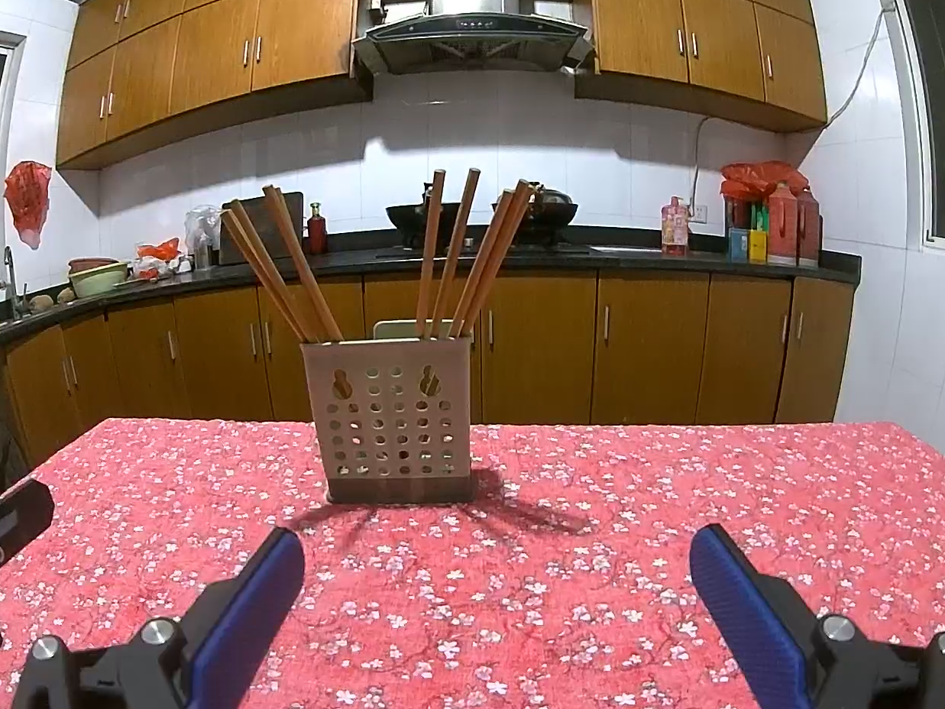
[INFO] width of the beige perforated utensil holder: 12.6 centimeters
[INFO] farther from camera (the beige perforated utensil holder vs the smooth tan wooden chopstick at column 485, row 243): The beige perforated utensil holder
